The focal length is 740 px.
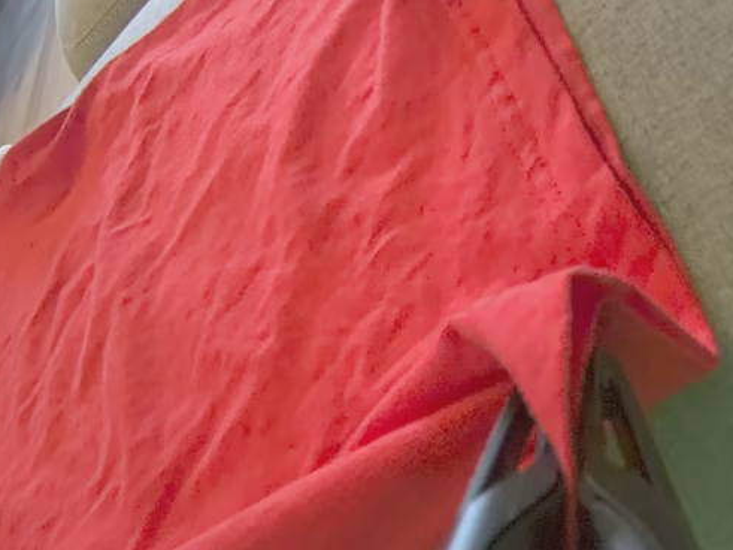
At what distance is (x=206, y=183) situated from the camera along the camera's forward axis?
25.1 centimetres

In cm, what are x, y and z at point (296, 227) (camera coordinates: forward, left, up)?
(20.6, 1.7, 1.2)

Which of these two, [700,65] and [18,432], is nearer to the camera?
[700,65]

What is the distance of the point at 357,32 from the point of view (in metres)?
0.220

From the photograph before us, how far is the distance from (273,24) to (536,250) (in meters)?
0.149

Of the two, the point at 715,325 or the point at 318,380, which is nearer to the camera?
the point at 715,325

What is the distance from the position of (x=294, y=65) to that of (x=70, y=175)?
14.5cm

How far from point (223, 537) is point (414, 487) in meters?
0.043

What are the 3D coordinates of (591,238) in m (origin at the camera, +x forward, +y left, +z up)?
(0.141, -0.044, 0.007)

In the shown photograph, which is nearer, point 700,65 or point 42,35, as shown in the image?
point 700,65

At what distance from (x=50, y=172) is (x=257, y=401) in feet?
0.657

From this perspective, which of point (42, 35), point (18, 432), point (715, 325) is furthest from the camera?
point (42, 35)

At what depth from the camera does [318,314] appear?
189 millimetres

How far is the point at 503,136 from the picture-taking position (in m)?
0.169

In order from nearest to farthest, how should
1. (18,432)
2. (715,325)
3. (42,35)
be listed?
(715,325) < (18,432) < (42,35)

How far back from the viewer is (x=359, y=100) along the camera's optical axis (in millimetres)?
209

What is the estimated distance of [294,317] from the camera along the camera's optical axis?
0.195 meters

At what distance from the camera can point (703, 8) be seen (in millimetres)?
139

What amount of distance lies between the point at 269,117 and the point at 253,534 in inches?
5.08

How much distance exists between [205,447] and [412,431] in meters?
0.083

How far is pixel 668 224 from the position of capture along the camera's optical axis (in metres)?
0.130

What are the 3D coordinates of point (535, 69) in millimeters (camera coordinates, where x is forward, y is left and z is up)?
(168, -38, 48)

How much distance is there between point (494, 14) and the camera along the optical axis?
184 mm
